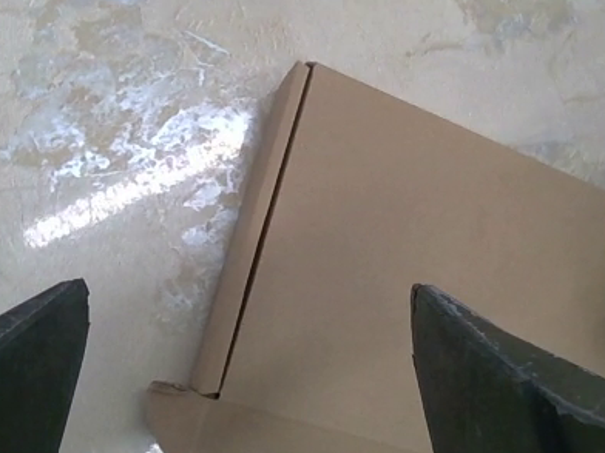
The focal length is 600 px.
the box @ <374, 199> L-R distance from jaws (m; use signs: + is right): 0.05
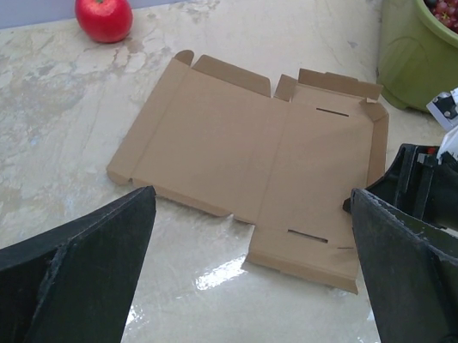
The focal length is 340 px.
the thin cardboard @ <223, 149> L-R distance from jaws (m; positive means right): -0.05
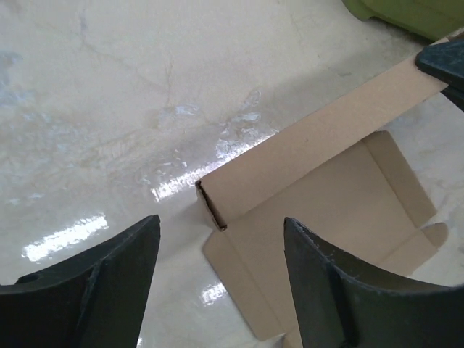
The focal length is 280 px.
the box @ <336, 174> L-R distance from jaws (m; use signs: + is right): 0.12
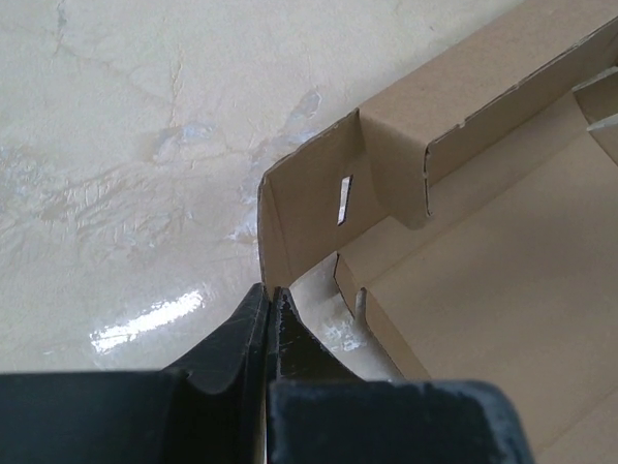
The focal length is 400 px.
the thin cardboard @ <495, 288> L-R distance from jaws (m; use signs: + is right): 0.13
